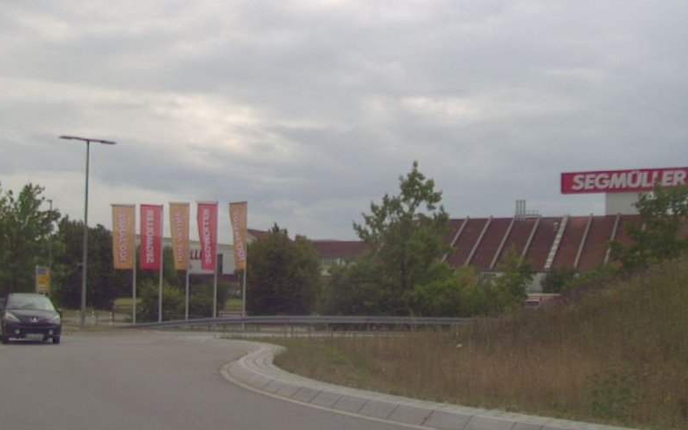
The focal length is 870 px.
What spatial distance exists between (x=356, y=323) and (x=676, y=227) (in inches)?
813

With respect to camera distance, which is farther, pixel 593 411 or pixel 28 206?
pixel 28 206

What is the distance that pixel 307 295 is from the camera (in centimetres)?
7975

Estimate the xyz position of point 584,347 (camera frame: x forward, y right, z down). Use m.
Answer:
(16.56, 4.35, 2.40)

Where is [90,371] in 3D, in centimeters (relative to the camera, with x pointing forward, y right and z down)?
(1609, -487, 292)

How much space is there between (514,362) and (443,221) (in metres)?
34.7

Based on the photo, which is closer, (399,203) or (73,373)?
(73,373)

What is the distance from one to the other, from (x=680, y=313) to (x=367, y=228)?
34.9m

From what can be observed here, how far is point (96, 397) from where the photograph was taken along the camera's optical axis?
11503 millimetres

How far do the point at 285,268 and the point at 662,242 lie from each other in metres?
34.7

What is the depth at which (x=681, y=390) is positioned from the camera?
485 inches

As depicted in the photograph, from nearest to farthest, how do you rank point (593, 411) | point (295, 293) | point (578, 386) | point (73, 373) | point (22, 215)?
point (593, 411)
point (578, 386)
point (73, 373)
point (22, 215)
point (295, 293)

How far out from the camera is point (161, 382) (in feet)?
45.4

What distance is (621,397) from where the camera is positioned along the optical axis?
41.0 ft

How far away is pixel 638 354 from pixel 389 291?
1428 inches

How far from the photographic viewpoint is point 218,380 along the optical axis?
46.9ft

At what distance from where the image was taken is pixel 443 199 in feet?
166

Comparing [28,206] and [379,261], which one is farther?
[28,206]

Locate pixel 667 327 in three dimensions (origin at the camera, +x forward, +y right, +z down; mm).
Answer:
(16359, 5732, 1997)

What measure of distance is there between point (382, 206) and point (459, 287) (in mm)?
6266

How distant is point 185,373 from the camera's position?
627 inches

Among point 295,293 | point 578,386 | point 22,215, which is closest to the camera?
point 578,386

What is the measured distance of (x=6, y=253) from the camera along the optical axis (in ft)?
211
